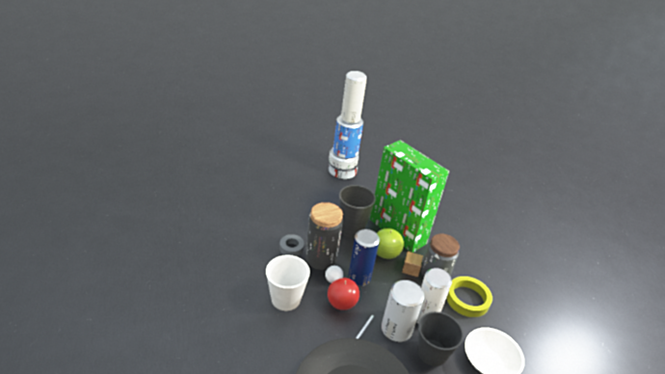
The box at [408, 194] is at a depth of 1.157 meters.
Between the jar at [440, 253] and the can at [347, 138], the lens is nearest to the jar.
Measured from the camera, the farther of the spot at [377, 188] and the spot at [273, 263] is the spot at [377, 188].
